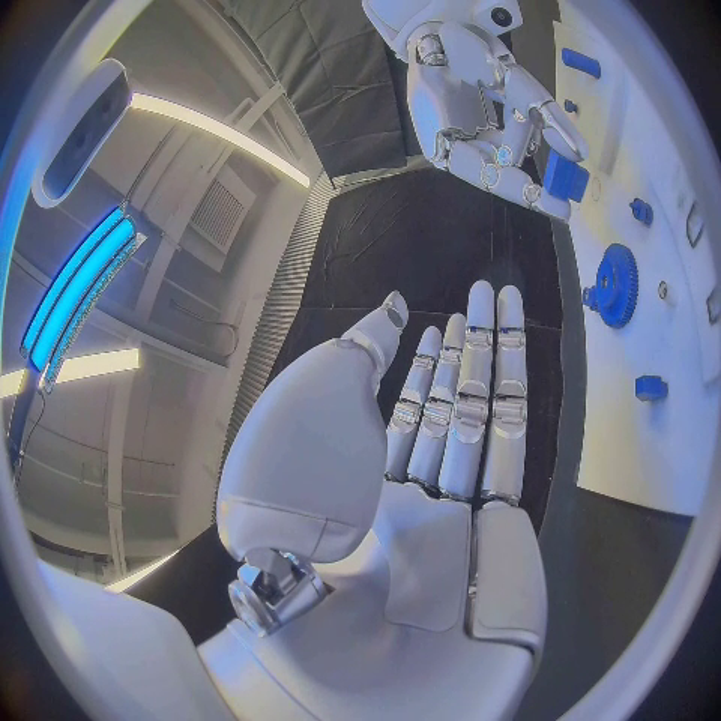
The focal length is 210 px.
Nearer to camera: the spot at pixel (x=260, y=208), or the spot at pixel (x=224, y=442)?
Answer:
The spot at pixel (x=224, y=442)
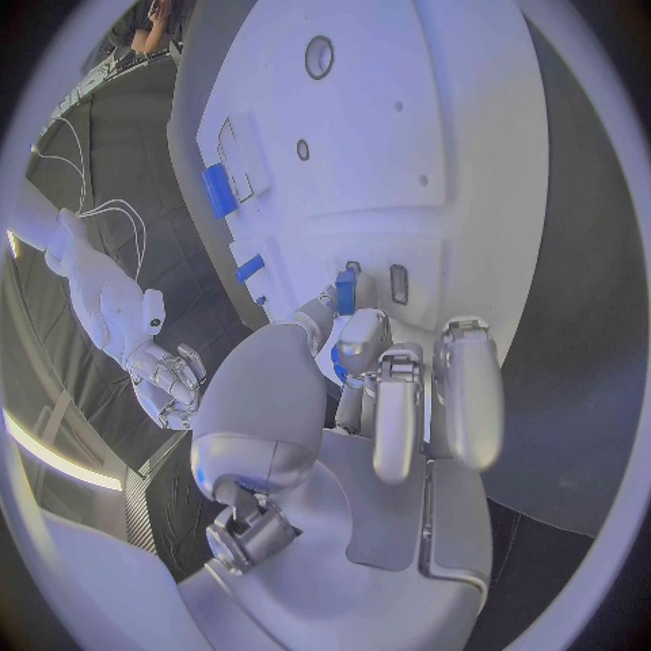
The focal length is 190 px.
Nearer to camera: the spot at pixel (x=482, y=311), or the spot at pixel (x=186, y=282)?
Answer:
The spot at pixel (x=482, y=311)
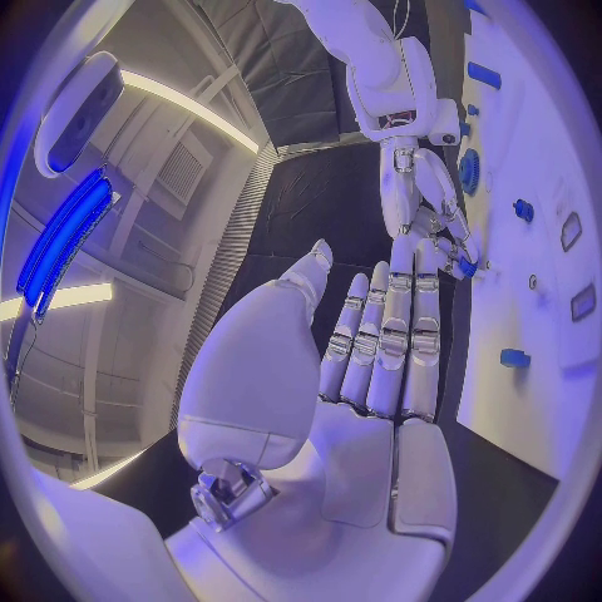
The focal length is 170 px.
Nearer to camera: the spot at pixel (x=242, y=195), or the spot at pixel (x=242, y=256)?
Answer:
The spot at pixel (x=242, y=256)
